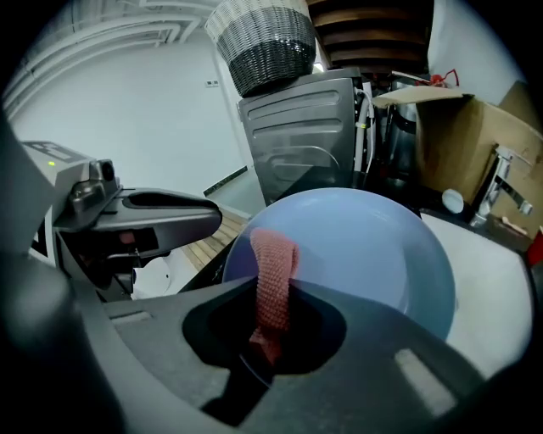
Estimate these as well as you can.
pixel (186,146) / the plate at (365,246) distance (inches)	75.9
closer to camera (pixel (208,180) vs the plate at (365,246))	plate at (365,246)
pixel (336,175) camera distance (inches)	12.2
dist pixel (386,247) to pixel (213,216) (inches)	8.2
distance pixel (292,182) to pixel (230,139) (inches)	67.6
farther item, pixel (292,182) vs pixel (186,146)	pixel (186,146)
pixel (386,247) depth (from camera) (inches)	5.2
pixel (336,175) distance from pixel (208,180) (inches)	72.7
